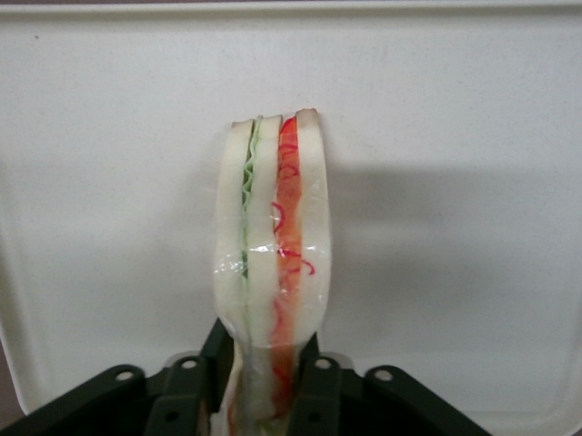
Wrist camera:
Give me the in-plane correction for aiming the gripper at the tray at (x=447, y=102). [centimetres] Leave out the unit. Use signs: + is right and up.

[9.4, 11.1]

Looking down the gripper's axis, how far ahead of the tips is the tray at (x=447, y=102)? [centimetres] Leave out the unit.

3.9

